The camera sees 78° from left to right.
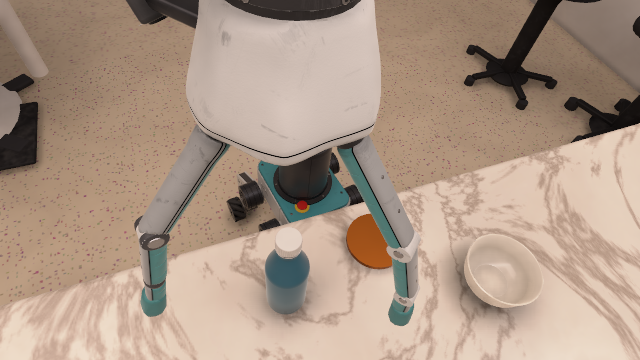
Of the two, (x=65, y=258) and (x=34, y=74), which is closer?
(x=65, y=258)

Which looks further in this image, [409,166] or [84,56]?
[84,56]

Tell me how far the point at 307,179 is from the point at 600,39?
8.207 feet

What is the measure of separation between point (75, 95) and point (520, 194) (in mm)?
2111

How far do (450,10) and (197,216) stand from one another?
7.524 ft

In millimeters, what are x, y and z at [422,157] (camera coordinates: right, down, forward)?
(512, -112, 1965)

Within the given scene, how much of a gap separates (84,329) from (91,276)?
110.7cm

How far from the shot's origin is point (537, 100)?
230.4 cm

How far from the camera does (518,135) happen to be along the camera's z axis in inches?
83.37

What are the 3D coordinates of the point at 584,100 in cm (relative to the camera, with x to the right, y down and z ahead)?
(157.4, -47.3, 234.2)

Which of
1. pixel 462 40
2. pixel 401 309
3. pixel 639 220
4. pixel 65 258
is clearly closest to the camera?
pixel 401 309

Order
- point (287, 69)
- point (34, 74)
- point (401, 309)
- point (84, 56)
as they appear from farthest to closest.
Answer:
point (84, 56) > point (34, 74) > point (401, 309) > point (287, 69)

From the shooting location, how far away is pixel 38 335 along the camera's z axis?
51.3 centimetres

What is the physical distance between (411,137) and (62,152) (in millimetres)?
1667

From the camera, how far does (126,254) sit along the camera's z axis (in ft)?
5.036

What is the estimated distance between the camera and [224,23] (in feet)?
0.408

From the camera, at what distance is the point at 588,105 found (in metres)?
2.208

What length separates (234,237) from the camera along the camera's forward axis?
5.308 ft

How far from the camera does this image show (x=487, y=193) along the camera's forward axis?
0.715m

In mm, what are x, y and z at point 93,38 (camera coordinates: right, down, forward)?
(-1312, -819, 2279)

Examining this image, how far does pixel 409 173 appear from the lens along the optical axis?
74.70 inches

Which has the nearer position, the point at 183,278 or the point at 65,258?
the point at 183,278

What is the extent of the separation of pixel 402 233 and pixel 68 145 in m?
2.025
